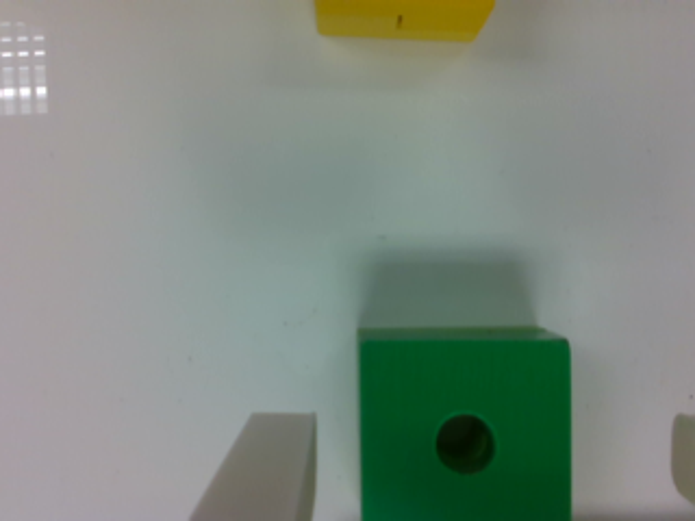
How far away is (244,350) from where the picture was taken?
19.9 centimetres

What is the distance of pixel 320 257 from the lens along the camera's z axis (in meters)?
0.199

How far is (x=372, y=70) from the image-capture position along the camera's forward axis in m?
0.199

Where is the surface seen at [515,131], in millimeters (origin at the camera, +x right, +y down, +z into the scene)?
(50, -38, 200)

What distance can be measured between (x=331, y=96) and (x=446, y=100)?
3.4 cm

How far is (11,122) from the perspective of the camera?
19.6cm

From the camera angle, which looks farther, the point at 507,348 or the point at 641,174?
the point at 641,174

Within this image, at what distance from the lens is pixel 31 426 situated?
197 mm

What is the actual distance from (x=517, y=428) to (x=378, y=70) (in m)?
0.109

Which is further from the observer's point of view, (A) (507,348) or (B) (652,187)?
(B) (652,187)

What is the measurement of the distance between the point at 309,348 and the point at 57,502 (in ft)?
0.284

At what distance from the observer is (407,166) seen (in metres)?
0.200

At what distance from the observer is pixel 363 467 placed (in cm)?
17.3

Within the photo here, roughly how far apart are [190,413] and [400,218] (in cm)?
8.6

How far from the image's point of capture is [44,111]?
0.644 ft

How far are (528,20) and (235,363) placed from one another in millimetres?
135

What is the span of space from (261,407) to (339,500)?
0.120 ft

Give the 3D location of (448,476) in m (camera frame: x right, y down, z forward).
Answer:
(0.026, 0.056, 0.172)

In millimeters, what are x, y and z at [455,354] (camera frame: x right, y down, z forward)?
(27, 25, 172)

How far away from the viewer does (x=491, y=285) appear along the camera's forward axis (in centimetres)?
20.1
